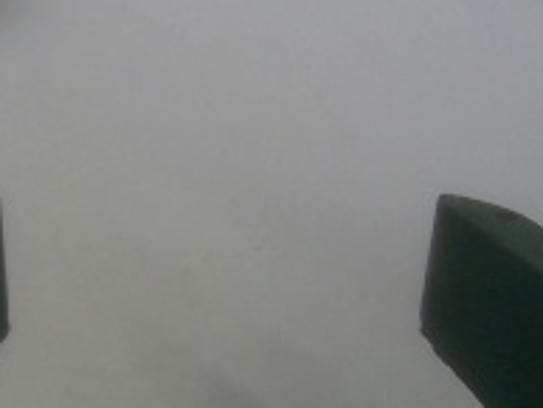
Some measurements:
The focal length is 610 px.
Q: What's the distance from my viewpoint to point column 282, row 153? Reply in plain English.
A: 21.4 cm.
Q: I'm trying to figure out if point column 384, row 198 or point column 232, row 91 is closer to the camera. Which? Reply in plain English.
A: That's point column 384, row 198.
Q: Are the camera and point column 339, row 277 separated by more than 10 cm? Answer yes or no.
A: yes
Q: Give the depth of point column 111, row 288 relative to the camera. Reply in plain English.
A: Approximately 17.5 cm.
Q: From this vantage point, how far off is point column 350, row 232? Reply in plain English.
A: I'd say 19.1 cm.
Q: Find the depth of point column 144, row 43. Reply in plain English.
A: Its depth is about 26.0 cm.
